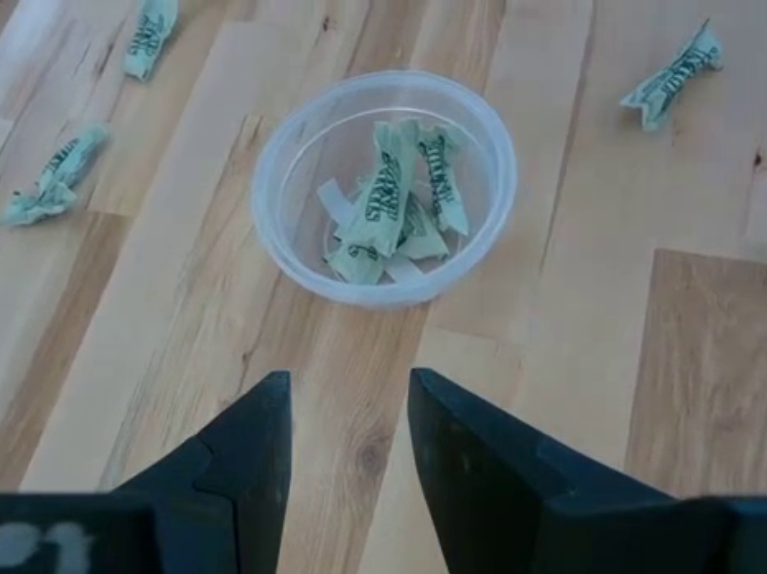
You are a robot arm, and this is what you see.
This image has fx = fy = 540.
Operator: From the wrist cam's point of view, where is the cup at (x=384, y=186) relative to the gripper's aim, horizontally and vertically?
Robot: 2.4 cm to the right / 2.3 cm up
